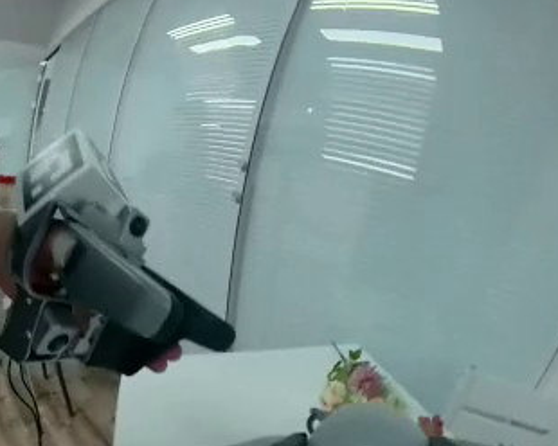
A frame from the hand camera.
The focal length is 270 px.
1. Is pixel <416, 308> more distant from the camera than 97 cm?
No.
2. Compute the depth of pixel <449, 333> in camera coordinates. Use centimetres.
58.3
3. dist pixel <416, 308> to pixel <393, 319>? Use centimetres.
7.7
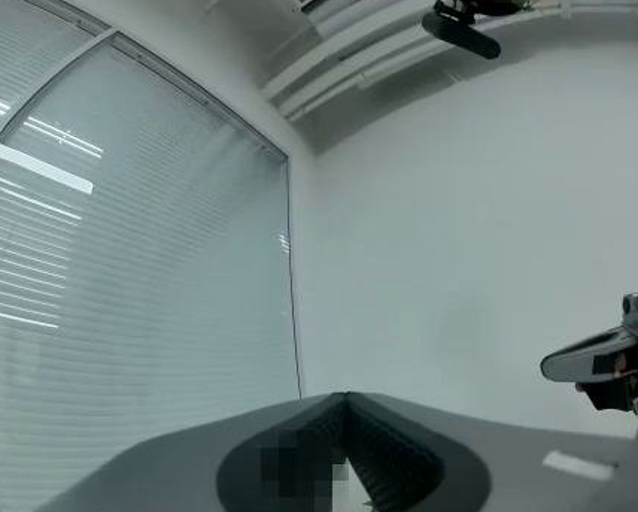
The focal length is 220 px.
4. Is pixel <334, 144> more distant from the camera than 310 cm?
No.
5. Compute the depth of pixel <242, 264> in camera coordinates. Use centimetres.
80.8
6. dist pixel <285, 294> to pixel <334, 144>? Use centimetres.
128.6
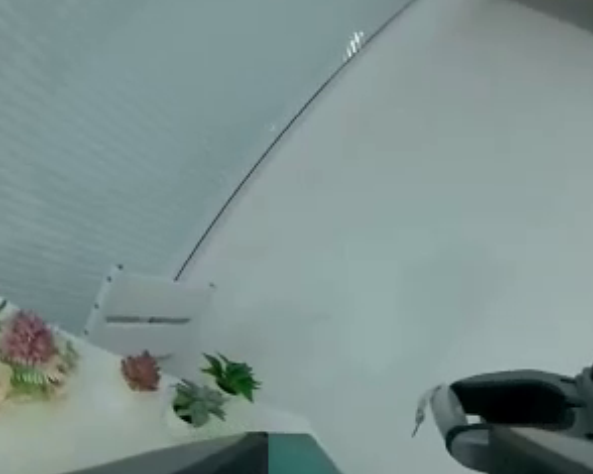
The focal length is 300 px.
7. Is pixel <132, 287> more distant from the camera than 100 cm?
No.
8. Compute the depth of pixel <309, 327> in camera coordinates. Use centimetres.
93.5
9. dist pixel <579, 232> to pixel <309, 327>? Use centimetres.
94.0
